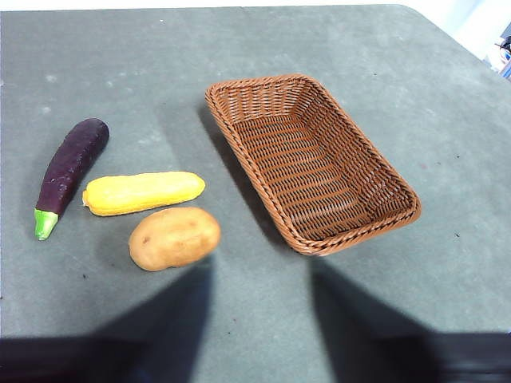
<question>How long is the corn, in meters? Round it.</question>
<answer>0.13</answer>
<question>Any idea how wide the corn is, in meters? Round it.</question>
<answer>0.04</answer>
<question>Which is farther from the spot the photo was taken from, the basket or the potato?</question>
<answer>basket</answer>
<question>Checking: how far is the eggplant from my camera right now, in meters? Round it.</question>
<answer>0.41</answer>
